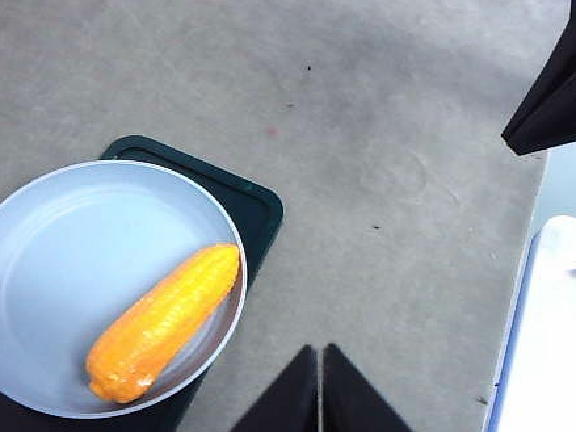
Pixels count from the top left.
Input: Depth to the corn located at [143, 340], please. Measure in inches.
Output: 16 inches
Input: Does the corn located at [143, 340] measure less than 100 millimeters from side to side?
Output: Yes
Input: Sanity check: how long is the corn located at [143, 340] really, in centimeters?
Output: 14 centimeters
